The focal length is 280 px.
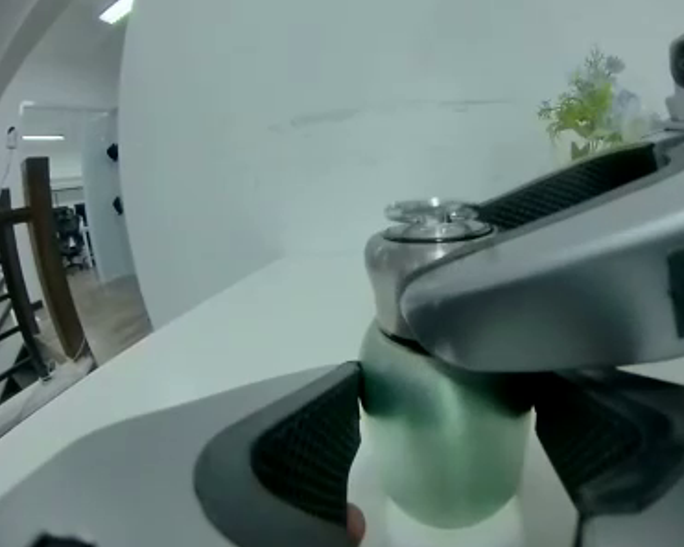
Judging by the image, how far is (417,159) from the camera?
19.10 inches

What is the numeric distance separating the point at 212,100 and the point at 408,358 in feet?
2.46

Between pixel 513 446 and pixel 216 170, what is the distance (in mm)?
738

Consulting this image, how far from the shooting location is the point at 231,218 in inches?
26.60

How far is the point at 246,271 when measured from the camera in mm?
709

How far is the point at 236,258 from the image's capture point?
707 mm

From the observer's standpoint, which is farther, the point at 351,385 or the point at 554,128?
the point at 554,128

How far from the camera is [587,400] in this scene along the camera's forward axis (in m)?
0.06

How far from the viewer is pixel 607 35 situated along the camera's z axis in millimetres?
254

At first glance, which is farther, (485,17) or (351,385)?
(485,17)

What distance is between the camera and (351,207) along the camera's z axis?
1.847ft

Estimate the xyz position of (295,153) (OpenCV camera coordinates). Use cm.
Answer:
(-10.6, -24.5, 56.8)

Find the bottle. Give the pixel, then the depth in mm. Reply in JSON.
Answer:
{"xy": [445, 450], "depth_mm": 86}

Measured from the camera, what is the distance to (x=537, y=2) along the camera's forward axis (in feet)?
0.95

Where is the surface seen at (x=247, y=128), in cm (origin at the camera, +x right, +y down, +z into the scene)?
(-22.5, -31.1, 58.9)

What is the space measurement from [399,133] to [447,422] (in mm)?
513

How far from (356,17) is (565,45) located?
0.43 meters
